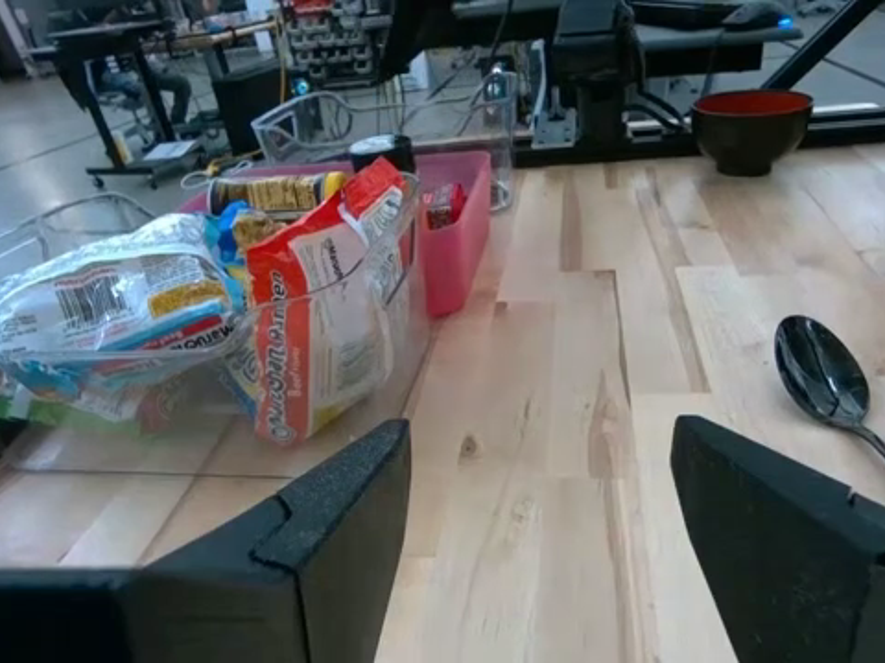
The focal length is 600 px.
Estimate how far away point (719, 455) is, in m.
0.088
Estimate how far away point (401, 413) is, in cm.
33.8
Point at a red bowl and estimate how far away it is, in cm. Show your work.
Position in the image: (747, 122)
Endpoints: (696, 133), (804, 133)
Apparent size = 804 - 696 = 108 px
Physical size ≈ 10.1 cm
Distance from the camera = focal length * physical size / apparent size = 600 * 10.1 / 108 = 56.1 cm
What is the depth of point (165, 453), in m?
0.325
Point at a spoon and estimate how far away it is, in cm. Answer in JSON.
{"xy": [825, 383], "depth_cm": 29.4}
